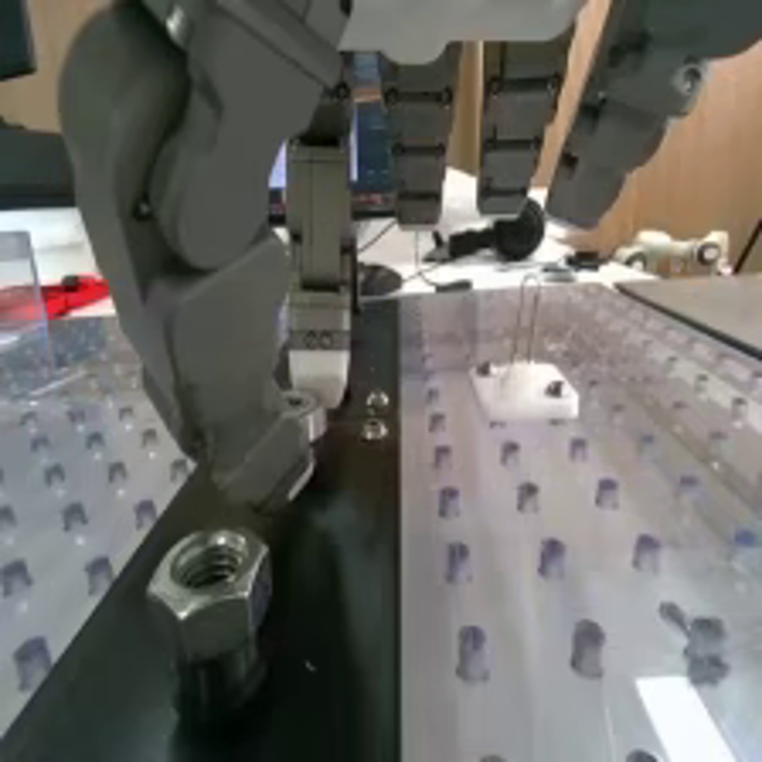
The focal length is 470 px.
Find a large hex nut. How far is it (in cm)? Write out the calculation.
Position in the image: (209, 593)
Endpoints: (191, 540), (242, 643)
Size in the image = √((242 − 191)² + (643 − 540)²) = 115 px
True size ≈ 2.0 cm
Depth = focal length × true size ÷ size in the image = 470 × 2.0 ÷ 115 = 8.2 cm
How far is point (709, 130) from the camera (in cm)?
240.9
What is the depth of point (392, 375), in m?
0.215
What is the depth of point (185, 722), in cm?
7.9
